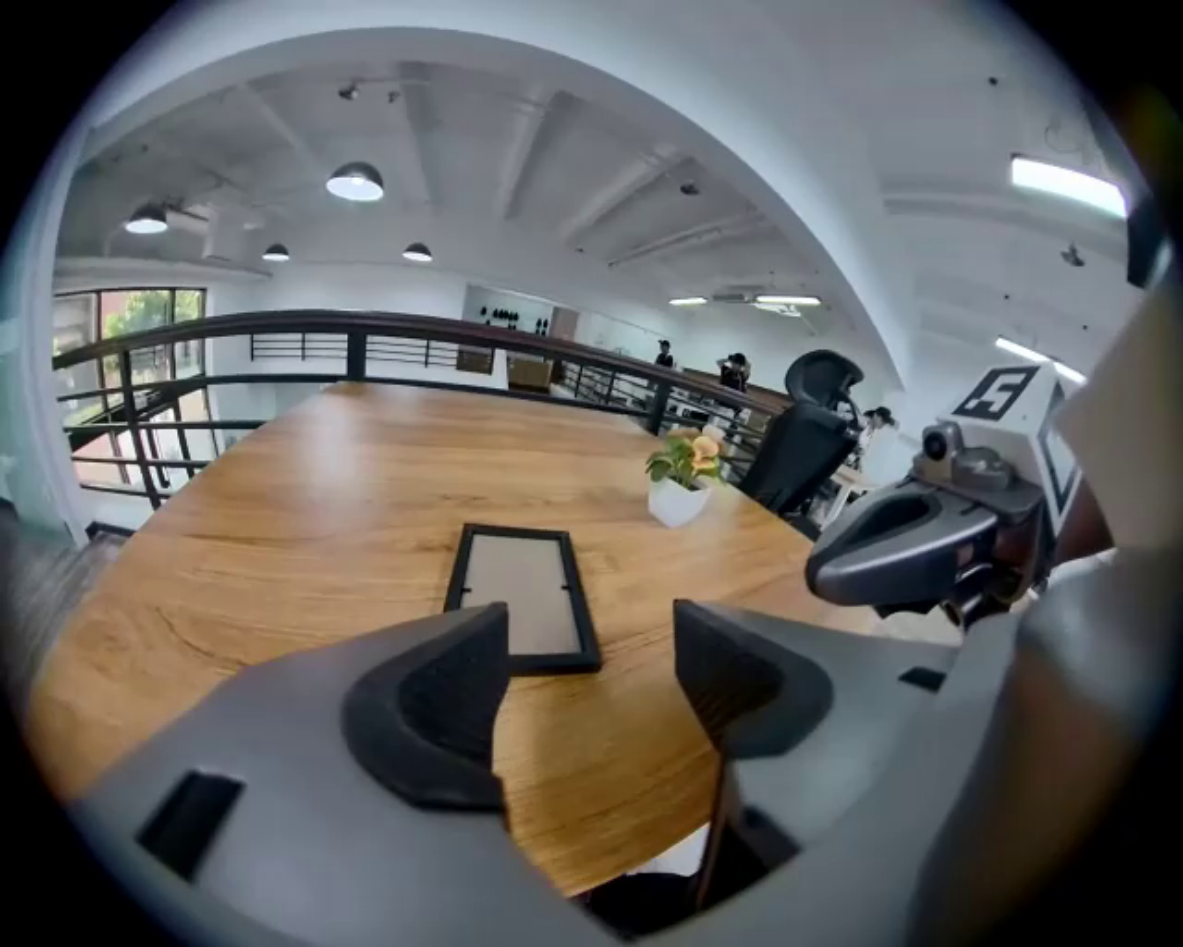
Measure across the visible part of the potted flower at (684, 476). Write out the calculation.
Physical span ≈ 13.1 cm
Opposite edges: (684, 430), (684, 522)
Span in the image = 522 - 430 = 92 px
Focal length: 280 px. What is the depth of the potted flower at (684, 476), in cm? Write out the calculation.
Distance = focal length * physical span / span in the image = 280 * 13.1 / 92 = 39.9 cm
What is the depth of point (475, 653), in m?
0.07
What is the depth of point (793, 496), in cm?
81.1
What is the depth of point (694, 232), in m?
3.23
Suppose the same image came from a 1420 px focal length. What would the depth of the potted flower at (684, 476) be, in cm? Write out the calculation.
Distance = focal length * physical span / span in the image = 1420 * 13.1 / 92 = 202.2 cm
